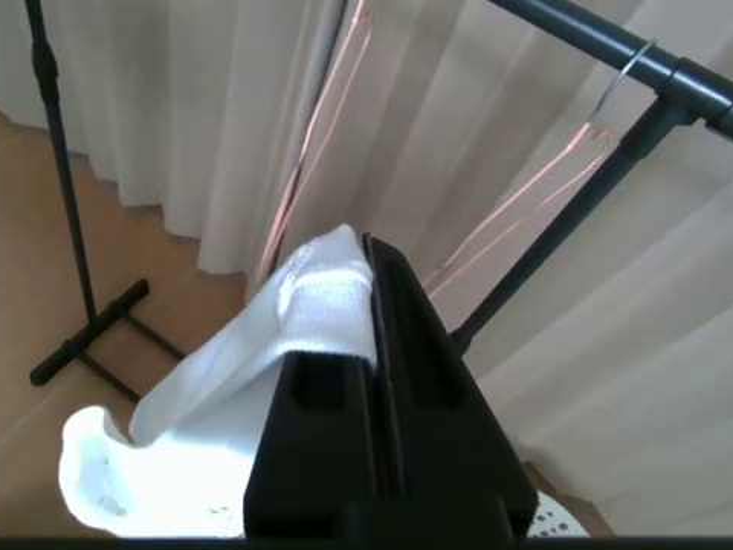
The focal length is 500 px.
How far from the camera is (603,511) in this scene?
1.375 metres

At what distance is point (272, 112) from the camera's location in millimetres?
1064

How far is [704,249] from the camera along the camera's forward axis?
816 millimetres

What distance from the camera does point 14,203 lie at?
4.748 feet

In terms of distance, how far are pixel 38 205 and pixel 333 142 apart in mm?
1085

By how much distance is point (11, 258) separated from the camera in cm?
134.2

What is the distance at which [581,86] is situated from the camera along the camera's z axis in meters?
0.721

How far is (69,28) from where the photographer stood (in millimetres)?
1174

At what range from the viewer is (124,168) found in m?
1.411

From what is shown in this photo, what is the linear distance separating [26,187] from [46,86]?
0.989 meters

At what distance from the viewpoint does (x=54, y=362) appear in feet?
3.905

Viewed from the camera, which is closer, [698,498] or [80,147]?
[698,498]

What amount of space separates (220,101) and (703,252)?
97.8 centimetres

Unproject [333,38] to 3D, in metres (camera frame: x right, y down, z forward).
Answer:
(-0.057, -0.405, 0.844)

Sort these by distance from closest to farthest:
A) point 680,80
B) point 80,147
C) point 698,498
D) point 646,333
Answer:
point 680,80
point 646,333
point 698,498
point 80,147

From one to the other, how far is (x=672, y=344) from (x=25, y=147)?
1.913m

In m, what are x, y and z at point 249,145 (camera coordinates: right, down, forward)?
(-0.271, -0.299, 1.127)

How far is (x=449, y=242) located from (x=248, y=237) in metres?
0.619

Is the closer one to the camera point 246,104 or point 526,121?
point 526,121

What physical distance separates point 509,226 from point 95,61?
1103 millimetres

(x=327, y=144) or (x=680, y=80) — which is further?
(x=327, y=144)

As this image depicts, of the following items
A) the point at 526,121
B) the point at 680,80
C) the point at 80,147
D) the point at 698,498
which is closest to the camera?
the point at 680,80

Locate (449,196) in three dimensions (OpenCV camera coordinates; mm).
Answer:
(164, -157, 1009)
